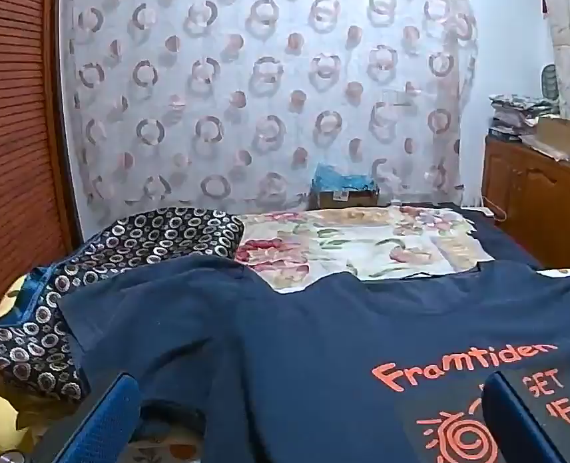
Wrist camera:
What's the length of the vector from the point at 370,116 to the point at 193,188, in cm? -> Close to 100.7 cm.
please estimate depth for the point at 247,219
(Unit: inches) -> Close to 57.6 in.
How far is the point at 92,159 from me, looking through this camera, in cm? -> The depth is 207.3 cm.
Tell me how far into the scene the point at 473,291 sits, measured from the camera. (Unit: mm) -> Roughly 437 mm.
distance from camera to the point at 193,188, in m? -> 2.156 m from the camera.
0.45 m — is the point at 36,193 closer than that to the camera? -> no
